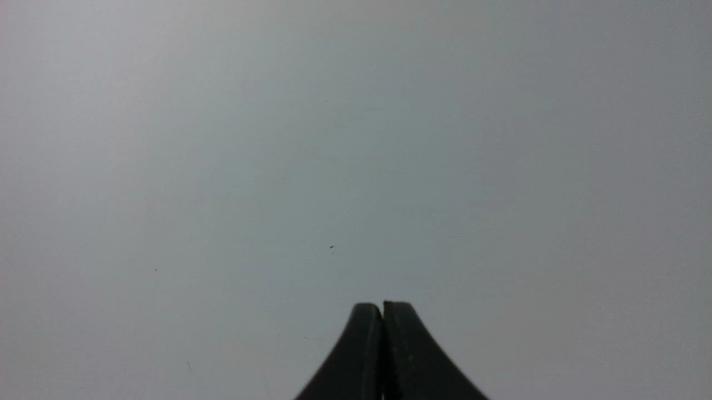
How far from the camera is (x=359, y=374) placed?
0.084 meters

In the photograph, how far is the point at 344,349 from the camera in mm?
93

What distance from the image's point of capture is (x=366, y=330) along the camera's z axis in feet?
0.332

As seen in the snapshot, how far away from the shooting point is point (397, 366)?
0.087 meters

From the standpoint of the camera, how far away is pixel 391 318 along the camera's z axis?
106mm

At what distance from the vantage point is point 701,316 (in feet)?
1.350

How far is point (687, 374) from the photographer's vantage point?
41.4 centimetres
